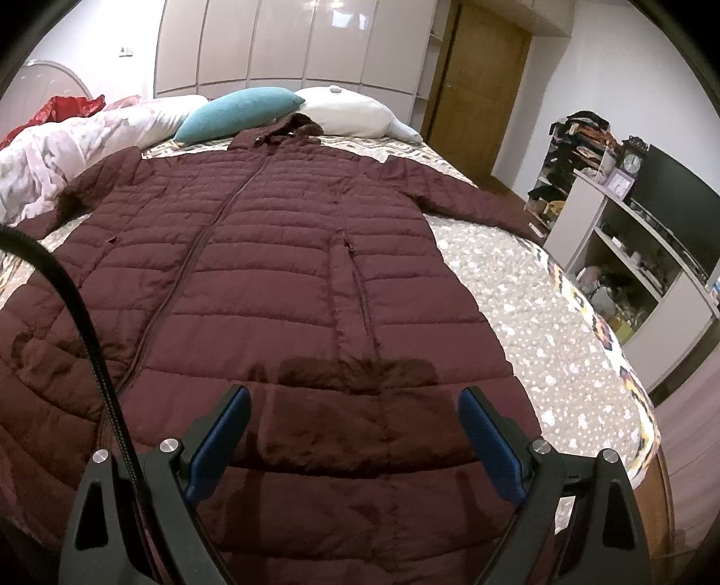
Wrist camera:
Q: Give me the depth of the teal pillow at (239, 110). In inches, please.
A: Measured from the camera, the teal pillow at (239, 110) is 25.3 inches away.
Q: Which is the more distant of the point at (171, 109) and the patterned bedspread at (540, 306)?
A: Ranking the point at (171, 109) and the patterned bedspread at (540, 306) by depth, the farther comes out as the point at (171, 109).
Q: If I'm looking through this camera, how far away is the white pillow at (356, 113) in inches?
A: The distance between the lens and the white pillow at (356, 113) is 29.5 inches.
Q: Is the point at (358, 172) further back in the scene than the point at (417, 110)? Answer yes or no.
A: no
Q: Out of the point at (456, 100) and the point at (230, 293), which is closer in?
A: Between the point at (456, 100) and the point at (230, 293), the one more in the foreground is the point at (230, 293).
